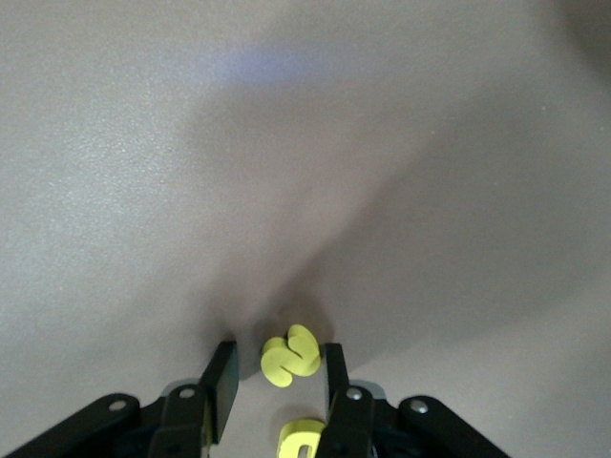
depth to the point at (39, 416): 158 mm.
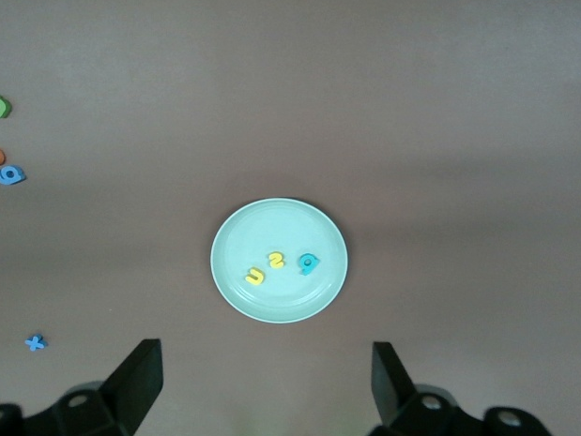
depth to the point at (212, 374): 617 mm.
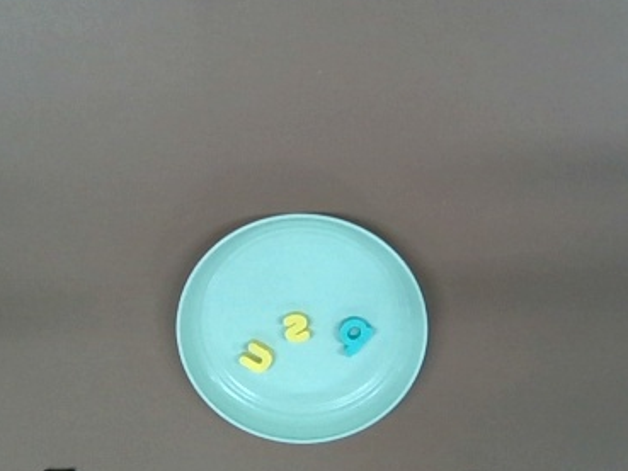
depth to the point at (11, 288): 536 mm.
